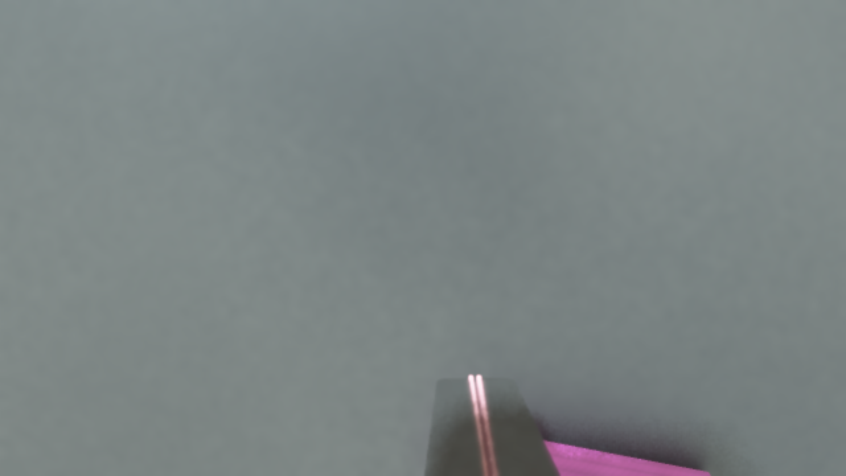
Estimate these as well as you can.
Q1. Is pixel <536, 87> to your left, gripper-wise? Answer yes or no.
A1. no

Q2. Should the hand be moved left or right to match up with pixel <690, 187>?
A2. right

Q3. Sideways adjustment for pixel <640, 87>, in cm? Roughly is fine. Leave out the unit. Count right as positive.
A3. 3

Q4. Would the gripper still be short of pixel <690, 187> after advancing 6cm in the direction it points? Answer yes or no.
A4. no

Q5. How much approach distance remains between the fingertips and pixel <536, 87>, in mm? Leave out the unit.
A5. 31

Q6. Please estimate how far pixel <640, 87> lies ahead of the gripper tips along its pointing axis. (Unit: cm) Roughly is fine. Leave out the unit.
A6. 3

